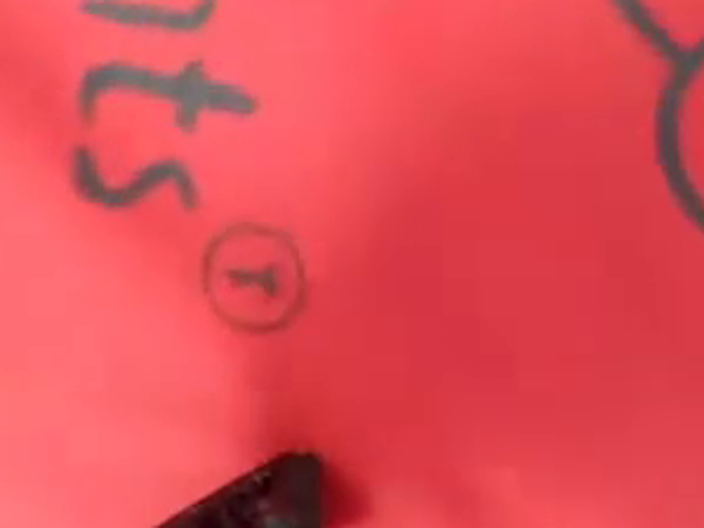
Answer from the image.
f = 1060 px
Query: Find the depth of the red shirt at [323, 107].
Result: I'd say 13.1cm.
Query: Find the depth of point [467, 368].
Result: I'd say 14.2cm.
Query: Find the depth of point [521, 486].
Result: I'd say 14.8cm.
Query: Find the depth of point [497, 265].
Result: I'd say 13.6cm.
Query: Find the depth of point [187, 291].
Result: I'd say 14.1cm.
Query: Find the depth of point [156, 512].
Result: I'd say 15.3cm.
